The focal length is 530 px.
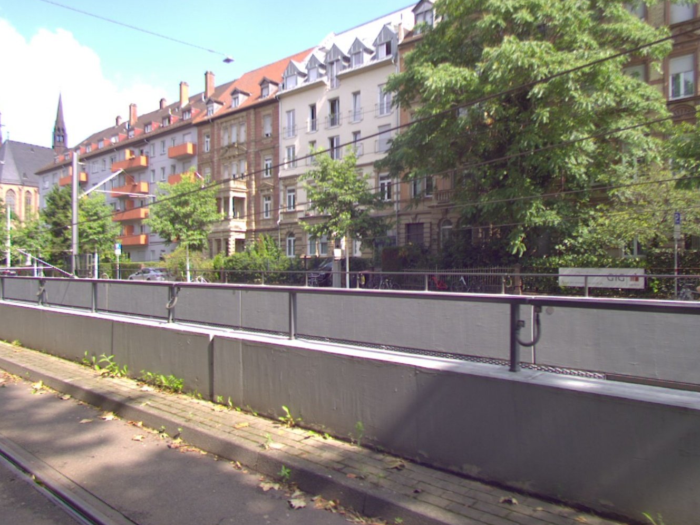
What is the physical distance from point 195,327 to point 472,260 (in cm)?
1421

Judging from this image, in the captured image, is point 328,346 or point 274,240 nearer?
point 328,346

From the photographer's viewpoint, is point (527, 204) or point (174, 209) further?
point (174, 209)

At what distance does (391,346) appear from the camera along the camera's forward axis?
13.4 metres

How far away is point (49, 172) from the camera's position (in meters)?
77.5

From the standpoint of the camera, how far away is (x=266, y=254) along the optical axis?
144ft

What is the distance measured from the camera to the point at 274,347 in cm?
1647

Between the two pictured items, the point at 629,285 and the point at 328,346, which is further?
the point at 629,285

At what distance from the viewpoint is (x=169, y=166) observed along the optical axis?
2210 inches

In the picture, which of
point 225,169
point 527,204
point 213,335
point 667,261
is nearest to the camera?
point 213,335

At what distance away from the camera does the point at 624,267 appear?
2197 centimetres

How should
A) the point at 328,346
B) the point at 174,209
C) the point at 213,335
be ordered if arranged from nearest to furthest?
the point at 328,346, the point at 213,335, the point at 174,209

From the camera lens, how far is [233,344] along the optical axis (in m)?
17.7

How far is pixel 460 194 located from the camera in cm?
2898

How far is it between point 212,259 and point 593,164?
33670mm

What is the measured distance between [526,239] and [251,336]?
1442 centimetres

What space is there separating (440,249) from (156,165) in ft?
134

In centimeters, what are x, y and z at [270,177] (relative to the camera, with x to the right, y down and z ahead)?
(-690, -719, 4537)

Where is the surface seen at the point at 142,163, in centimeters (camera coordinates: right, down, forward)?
(-2325, -1081, 5845)

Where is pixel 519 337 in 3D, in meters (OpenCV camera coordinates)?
(3.60, 1.54, 11.23)

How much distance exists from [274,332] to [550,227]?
633 inches

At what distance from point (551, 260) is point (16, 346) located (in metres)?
21.4

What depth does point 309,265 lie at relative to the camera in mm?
37008
